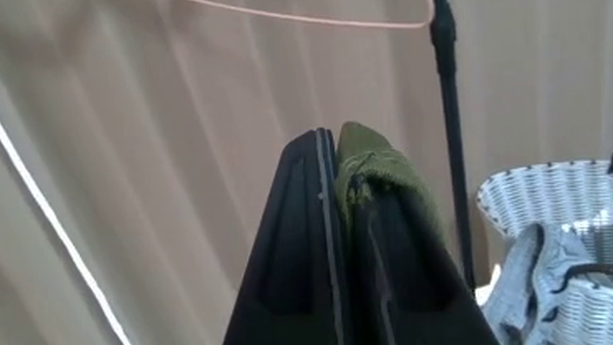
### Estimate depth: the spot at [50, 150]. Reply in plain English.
I'd estimate 76.3cm.

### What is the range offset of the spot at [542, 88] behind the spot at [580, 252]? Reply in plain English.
Approximately 41.8cm.

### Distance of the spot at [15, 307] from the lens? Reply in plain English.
That's 89.3cm.

